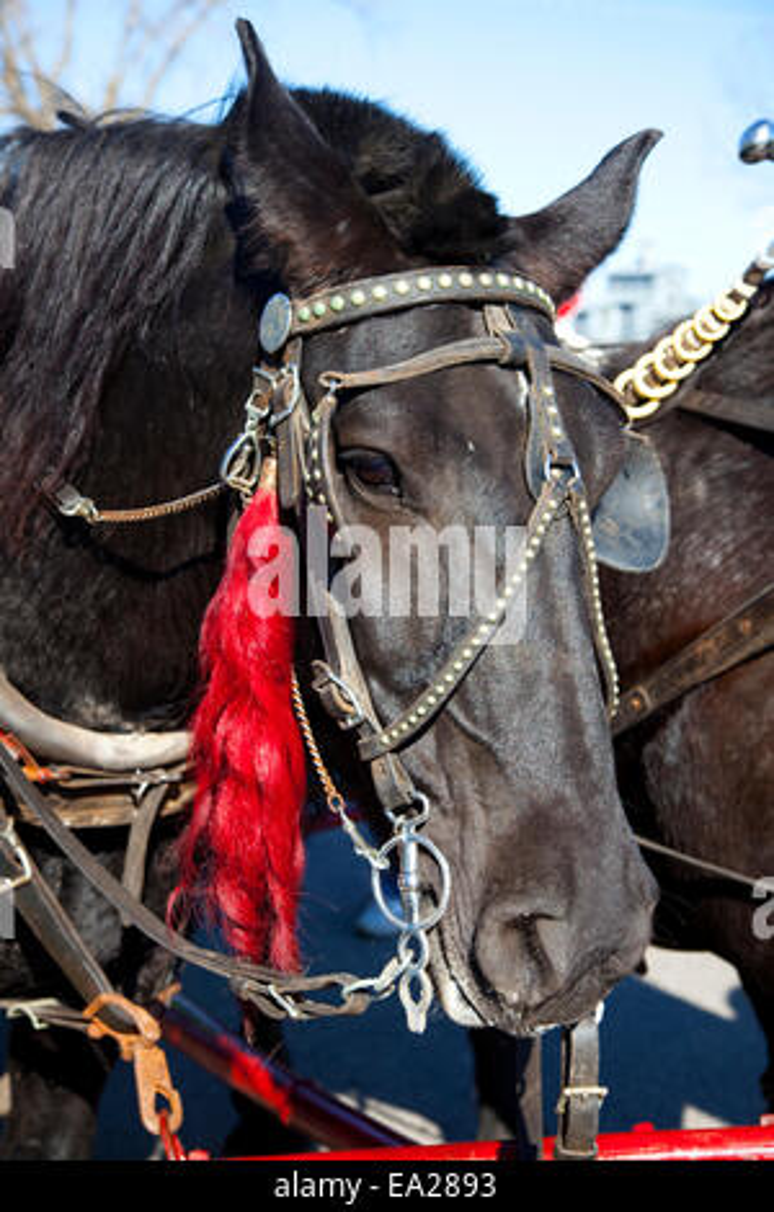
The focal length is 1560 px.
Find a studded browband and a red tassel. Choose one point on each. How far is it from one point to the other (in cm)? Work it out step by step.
Studded browband: pixel (396, 300), depth ≈ 120.9 cm
Red tassel: pixel (246, 754), depth ≈ 134.0 cm
Gap across the image ≈ 38.6 cm
Depth gap = 134.0 − 120.9 = 13.1 cm
Distance = √(gap across the image² + depth gap²) = √(38.6² + 13.1²) = 40.8 cm
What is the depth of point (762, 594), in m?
1.537
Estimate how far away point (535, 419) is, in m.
1.193
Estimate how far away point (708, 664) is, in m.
1.559
